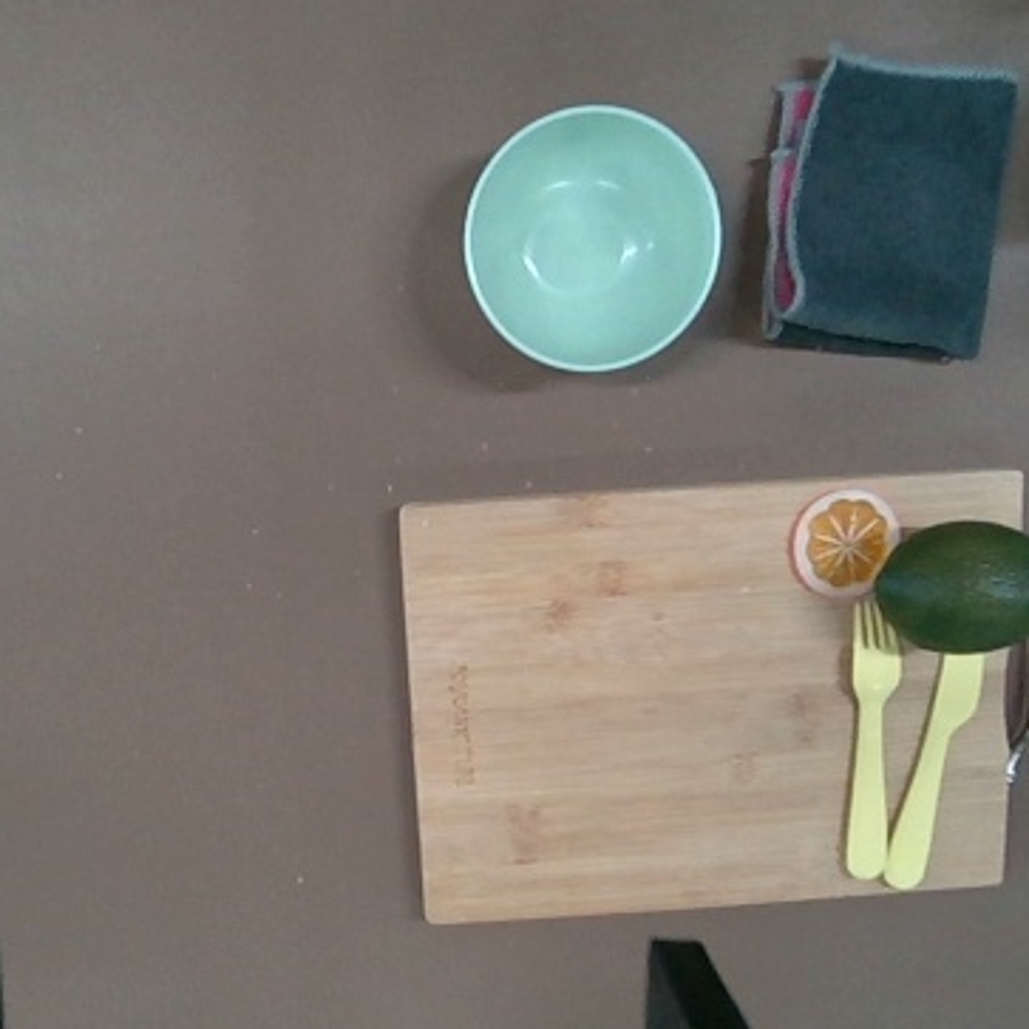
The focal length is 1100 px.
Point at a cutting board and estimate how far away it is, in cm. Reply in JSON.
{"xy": [622, 661], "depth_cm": 59.0}
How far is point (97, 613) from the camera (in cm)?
59.7
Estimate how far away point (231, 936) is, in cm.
63.3
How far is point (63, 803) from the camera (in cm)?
61.8
